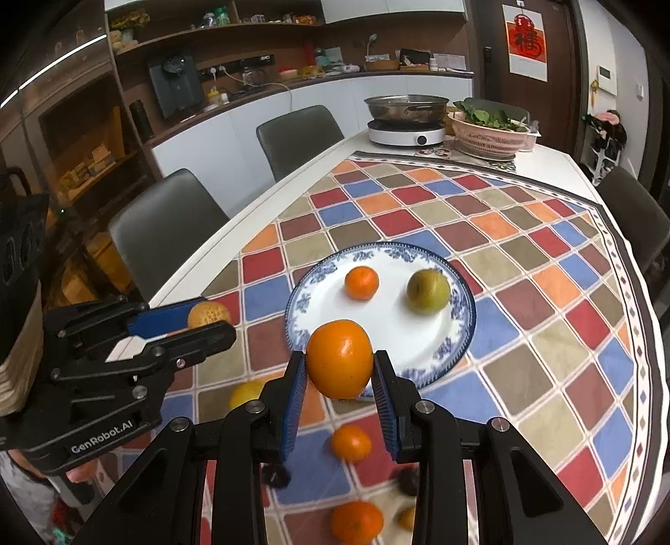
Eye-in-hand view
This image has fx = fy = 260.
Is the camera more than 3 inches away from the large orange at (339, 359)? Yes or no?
Yes.
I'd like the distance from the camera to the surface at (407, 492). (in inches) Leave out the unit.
6.0
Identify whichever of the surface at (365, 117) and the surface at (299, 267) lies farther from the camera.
surface at (365, 117)
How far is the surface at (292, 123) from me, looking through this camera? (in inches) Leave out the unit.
30.9
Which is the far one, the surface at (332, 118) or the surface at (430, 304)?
surface at (332, 118)
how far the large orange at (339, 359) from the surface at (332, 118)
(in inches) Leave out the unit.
41.8
